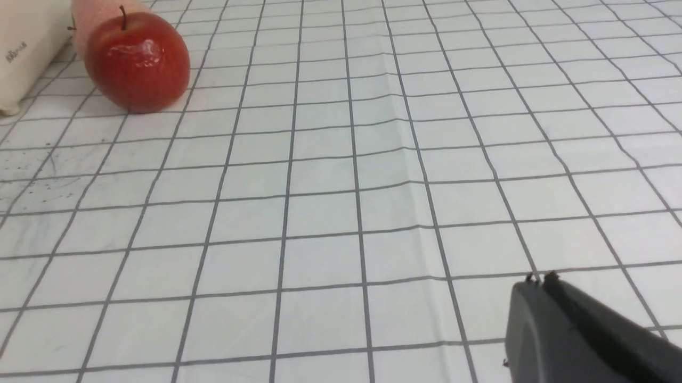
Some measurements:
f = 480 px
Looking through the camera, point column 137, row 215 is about 13.1 in away.
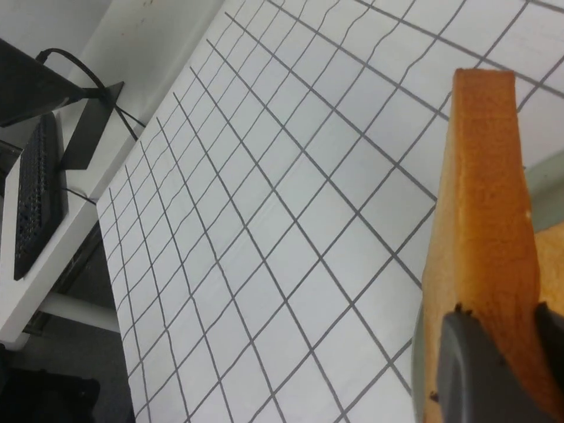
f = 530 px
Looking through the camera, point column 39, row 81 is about 32.6 in away.
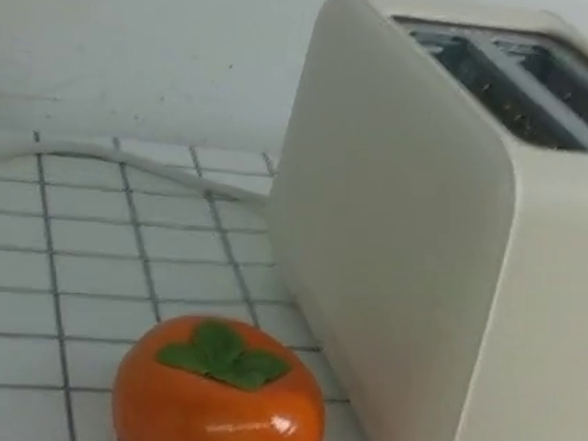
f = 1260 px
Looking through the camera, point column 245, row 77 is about 32.2 in away.
